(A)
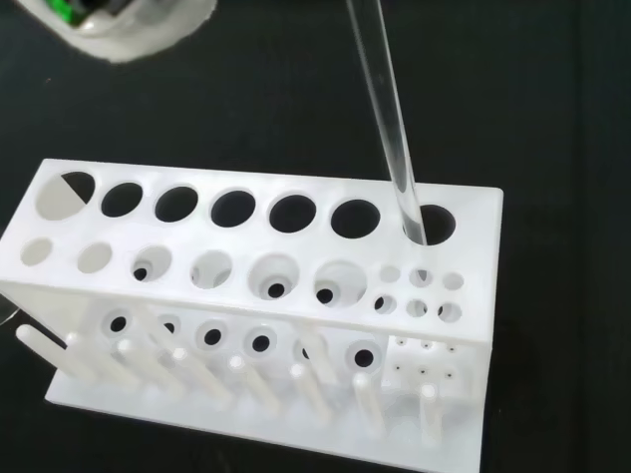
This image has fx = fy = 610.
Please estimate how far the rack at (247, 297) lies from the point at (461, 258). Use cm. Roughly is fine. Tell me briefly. Around 9 cm.
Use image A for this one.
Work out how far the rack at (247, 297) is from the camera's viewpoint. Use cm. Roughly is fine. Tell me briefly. Approximately 25 cm.
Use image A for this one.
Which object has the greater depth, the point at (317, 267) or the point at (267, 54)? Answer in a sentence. The point at (267, 54) is farther.
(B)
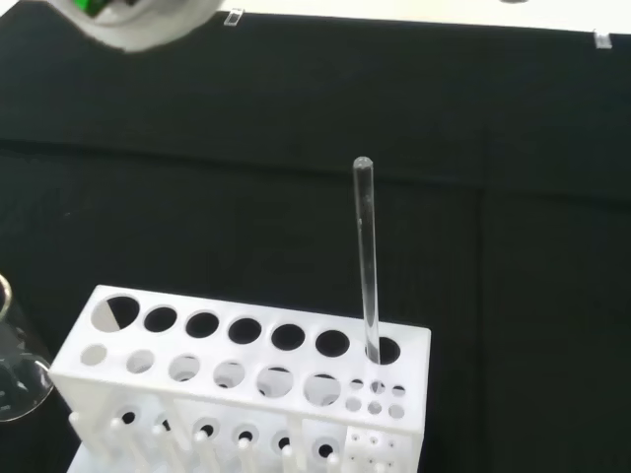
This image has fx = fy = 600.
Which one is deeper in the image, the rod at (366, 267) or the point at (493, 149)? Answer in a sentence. It's the point at (493, 149).
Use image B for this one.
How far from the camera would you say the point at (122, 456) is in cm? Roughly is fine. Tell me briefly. Approximately 40 cm.
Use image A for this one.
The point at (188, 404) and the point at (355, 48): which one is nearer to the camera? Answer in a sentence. It's the point at (188, 404).
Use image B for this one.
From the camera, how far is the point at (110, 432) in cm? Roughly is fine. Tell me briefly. 38 cm from the camera.
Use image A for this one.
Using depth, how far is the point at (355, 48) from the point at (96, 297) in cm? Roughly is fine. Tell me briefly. Around 27 cm, point to point.
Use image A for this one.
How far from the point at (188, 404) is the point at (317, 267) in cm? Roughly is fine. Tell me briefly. About 12 cm, straight-line.
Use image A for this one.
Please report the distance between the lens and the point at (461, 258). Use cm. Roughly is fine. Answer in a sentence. The camera is 24 cm from the point at (461, 258).
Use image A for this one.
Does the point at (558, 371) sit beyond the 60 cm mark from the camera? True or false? False.
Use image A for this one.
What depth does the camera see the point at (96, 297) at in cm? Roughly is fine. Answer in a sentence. The camera is 27 cm from the point at (96, 297).
